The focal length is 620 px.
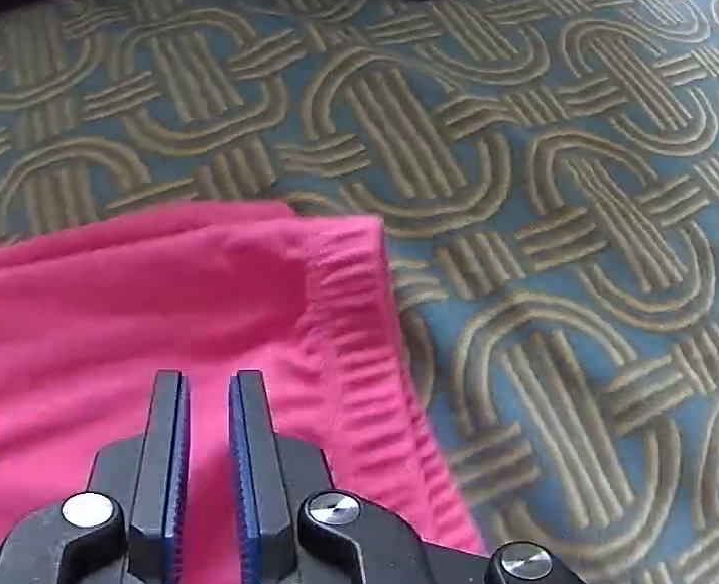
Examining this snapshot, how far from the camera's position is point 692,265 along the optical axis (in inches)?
7.98

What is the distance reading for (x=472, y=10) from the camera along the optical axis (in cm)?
26.4

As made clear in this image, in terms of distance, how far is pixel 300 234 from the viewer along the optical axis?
0.556 feet

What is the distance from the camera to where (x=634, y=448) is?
169mm

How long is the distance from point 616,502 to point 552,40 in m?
0.196

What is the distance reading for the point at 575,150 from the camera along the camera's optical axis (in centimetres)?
22.4

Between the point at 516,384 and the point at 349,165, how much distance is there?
0.093m

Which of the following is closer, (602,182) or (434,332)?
(434,332)

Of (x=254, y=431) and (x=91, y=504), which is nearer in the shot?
(x=91, y=504)

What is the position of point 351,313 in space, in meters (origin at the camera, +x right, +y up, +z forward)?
(-0.002, -0.005, 0.162)

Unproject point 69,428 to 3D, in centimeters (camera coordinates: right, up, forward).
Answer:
(-7.4, -3.8, 14.8)

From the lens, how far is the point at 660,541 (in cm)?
15.6

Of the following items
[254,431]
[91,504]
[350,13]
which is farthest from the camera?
[350,13]

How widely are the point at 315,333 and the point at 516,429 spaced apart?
6.4 centimetres

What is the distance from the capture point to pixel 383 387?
0.153 metres

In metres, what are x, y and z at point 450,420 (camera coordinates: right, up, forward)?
(0.026, -0.035, 0.171)

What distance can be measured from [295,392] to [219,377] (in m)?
0.021

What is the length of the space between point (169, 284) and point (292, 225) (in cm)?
3.8

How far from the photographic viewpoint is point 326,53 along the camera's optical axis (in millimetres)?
239

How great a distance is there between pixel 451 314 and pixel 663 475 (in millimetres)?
84

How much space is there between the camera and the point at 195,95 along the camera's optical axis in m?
0.224

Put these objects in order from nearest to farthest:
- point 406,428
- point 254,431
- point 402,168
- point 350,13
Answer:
1. point 254,431
2. point 406,428
3. point 402,168
4. point 350,13

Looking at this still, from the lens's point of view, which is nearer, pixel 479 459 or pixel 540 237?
pixel 479 459
